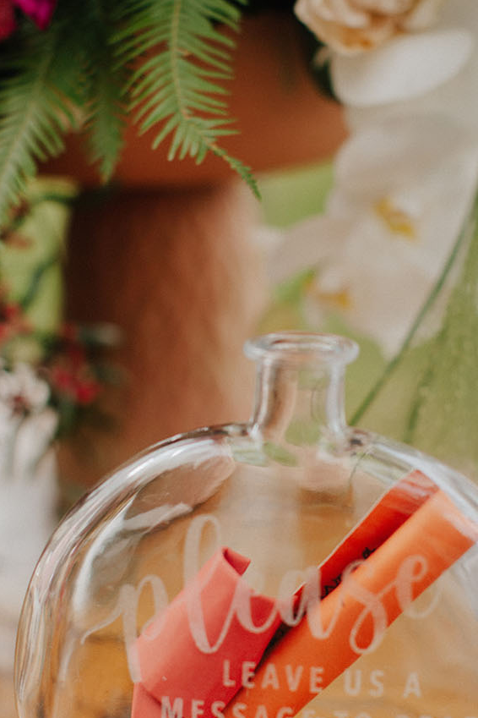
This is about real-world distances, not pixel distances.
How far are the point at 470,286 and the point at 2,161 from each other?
226mm

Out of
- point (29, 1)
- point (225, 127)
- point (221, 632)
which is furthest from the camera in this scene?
point (225, 127)

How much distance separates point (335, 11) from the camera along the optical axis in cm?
47

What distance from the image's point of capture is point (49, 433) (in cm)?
66

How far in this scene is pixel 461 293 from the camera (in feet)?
1.65

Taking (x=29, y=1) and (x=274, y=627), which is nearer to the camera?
(x=274, y=627)

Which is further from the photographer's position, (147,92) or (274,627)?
(147,92)

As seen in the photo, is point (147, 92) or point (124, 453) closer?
point (147, 92)

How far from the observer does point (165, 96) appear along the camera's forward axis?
439 mm

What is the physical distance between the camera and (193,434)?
354 mm

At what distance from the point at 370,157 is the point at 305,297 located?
10 cm

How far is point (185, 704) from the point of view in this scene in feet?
1.04

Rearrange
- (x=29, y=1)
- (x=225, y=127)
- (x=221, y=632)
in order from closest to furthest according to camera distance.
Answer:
(x=221, y=632)
(x=29, y=1)
(x=225, y=127)

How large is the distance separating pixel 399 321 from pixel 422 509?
0.84 ft

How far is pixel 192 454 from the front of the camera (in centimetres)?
35

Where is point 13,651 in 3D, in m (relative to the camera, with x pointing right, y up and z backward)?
(-0.12, -0.16, -0.55)

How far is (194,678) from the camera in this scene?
31cm

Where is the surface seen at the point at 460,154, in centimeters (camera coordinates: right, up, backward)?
(12, 11, -54)

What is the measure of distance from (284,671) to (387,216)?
300 millimetres

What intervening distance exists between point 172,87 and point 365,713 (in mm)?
260

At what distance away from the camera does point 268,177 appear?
67 centimetres

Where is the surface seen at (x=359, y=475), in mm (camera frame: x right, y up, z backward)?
(39, -38, -338)

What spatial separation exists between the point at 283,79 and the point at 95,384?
0.71 feet
